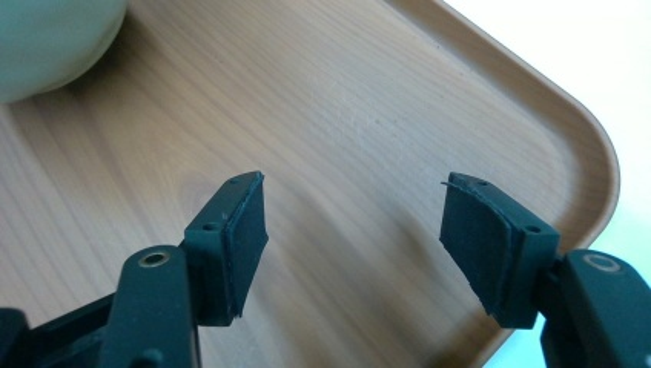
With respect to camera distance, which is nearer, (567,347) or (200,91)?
(567,347)

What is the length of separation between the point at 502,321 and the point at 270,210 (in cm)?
8.6

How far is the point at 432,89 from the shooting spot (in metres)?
0.141

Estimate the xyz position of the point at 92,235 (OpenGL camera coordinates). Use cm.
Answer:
(-9.3, -2.1, -13.3)

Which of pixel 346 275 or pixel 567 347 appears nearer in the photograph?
pixel 567 347

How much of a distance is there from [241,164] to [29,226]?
90mm

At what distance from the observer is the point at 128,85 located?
0.149 m

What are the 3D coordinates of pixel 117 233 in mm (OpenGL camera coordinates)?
(-83, -20, -132)

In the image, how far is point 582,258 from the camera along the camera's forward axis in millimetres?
67

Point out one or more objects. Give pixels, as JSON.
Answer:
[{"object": "green bowl", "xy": [48, 40]}]

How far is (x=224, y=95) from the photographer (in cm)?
14.6

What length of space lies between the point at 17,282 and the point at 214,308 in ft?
0.371

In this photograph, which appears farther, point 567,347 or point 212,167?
point 212,167

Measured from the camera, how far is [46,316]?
126mm

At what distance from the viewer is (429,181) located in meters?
0.132

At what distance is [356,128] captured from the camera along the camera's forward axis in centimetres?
13.9

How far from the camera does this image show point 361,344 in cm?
11.8

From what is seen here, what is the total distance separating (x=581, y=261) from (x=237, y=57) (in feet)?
0.471
